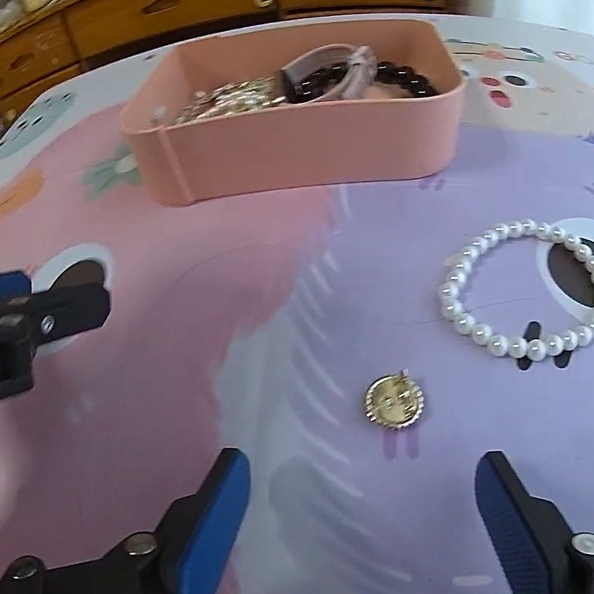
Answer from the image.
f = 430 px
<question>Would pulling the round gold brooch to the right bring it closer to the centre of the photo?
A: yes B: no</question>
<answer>B</answer>
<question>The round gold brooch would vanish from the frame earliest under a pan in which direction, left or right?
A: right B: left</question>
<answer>B</answer>
